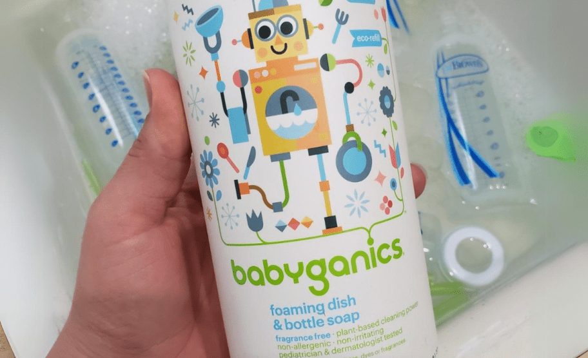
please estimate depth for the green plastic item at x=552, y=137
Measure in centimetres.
50.9

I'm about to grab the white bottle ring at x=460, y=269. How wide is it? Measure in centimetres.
4.5

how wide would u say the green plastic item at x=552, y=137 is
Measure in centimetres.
3.6

